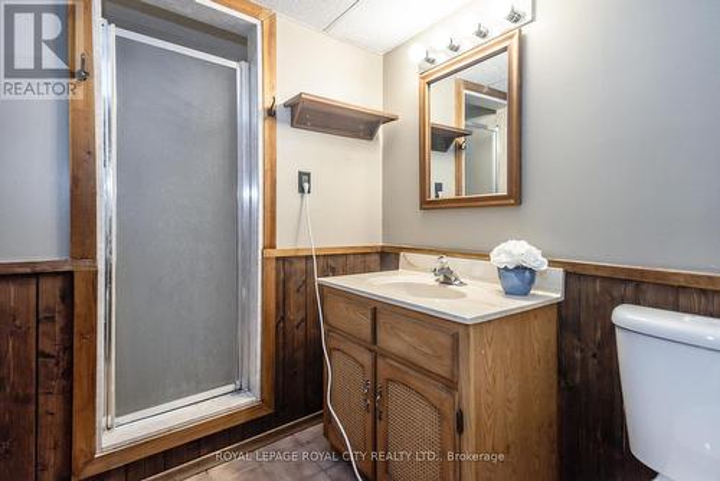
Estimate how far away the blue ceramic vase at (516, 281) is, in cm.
119.9
